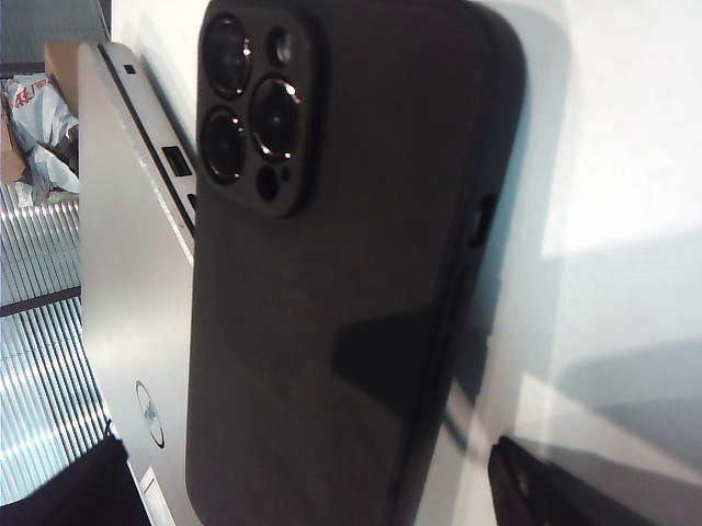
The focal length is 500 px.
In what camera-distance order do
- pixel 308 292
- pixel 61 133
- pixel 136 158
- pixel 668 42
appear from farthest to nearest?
pixel 61 133, pixel 136 158, pixel 308 292, pixel 668 42

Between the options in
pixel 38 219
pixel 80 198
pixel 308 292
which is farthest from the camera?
pixel 38 219

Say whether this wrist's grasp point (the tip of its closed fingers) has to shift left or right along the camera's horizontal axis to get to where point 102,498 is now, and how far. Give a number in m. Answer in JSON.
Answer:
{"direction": "left", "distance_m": 0.034}

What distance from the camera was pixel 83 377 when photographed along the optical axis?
2050 millimetres

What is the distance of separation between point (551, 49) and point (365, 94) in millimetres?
31

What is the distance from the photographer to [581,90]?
70mm

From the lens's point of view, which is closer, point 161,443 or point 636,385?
point 636,385

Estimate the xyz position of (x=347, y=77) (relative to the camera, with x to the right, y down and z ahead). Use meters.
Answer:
(-0.002, -0.033, 0.090)

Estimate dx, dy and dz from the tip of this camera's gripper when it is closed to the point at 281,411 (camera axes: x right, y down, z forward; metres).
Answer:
(-0.010, 0.000, 0.029)

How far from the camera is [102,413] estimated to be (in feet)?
6.796

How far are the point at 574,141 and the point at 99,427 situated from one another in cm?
238.1

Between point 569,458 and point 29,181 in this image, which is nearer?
point 569,458

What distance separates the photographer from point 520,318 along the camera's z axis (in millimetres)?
89

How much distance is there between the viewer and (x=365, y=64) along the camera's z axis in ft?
0.283

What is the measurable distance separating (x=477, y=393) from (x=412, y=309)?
26 mm

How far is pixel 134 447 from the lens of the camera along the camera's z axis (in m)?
0.354

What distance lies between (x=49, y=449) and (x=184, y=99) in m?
2.261

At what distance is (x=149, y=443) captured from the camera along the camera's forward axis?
11.95 inches

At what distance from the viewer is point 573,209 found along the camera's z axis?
7.6cm

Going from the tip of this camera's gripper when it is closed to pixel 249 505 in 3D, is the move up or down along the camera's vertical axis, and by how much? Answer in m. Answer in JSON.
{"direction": "down", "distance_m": 0.033}

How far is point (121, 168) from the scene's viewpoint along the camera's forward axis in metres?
0.193

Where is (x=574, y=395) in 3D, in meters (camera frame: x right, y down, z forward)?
(0.037, 0.023, 0.084)

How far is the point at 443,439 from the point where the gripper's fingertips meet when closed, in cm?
3.5

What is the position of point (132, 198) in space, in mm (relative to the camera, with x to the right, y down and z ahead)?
(-86, -24, 192)

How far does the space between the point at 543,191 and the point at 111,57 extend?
18.1 centimetres

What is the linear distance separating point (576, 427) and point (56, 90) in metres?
1.597

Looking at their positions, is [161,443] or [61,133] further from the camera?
[61,133]
